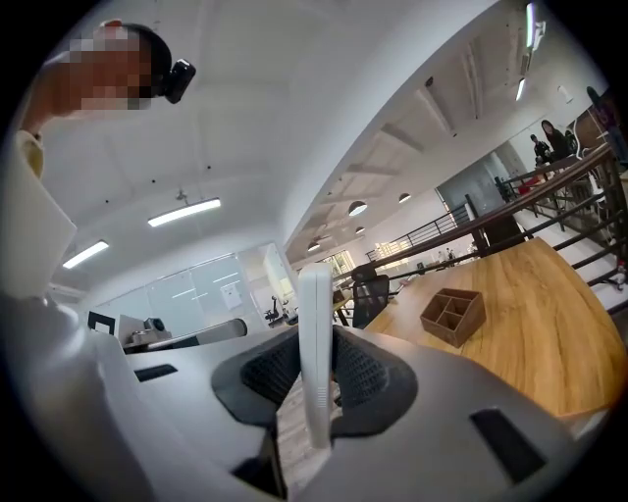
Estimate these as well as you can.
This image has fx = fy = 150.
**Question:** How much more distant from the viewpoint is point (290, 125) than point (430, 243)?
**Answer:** 104 centimetres

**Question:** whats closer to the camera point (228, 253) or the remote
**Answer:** the remote

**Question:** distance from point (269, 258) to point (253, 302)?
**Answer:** 134 centimetres

